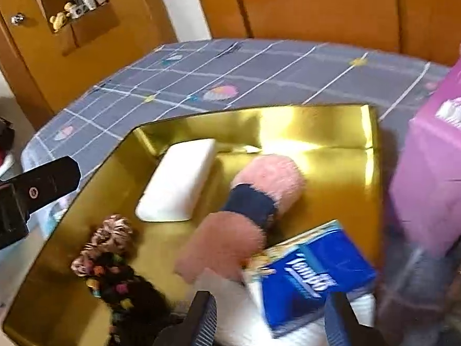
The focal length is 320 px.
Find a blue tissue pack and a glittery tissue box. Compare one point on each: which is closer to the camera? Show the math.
Blue tissue pack: at (292, 278), depth ≈ 18.9 cm
Glittery tissue box: at (458, 144), depth ≈ 14.7 cm
Comparison: 14.7 < 18.9
Answer: glittery tissue box
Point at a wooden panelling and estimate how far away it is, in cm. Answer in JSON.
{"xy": [330, 2], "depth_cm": 49.2}
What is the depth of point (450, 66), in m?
0.422
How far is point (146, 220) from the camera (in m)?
0.294
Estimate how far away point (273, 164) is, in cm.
25.3
